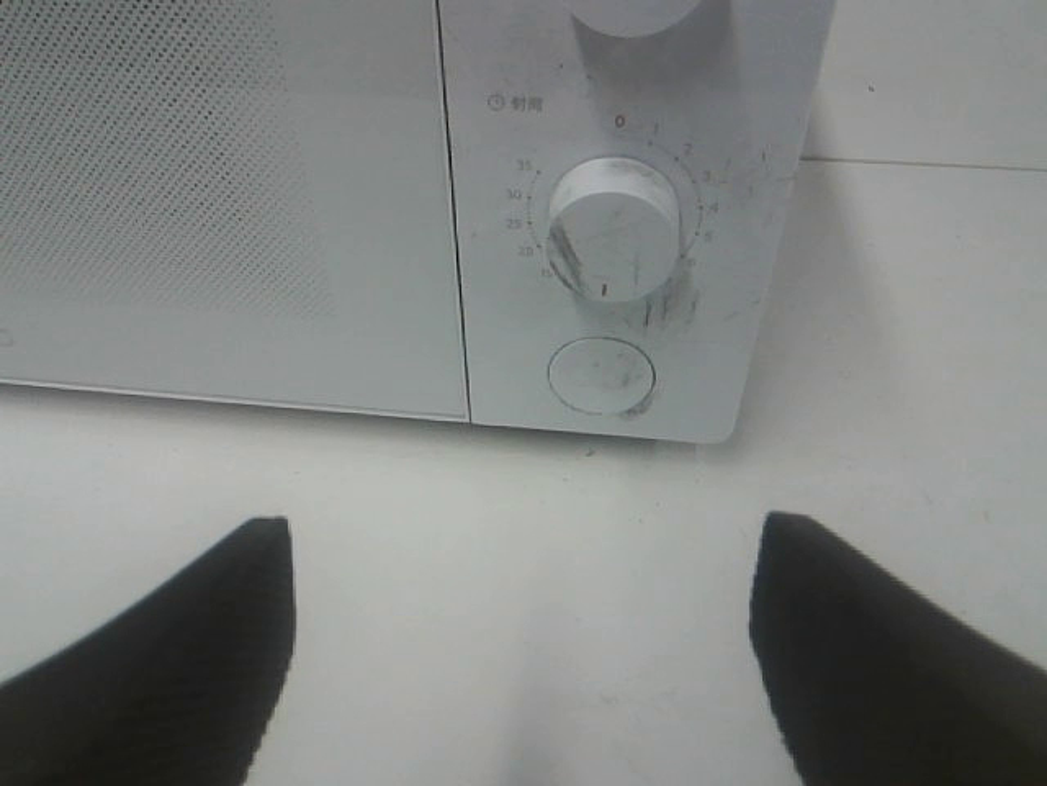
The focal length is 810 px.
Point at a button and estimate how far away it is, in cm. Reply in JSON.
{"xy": [597, 375], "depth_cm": 27.3}
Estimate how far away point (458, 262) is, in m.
0.250
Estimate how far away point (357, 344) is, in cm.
27.9
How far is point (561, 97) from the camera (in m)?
0.210
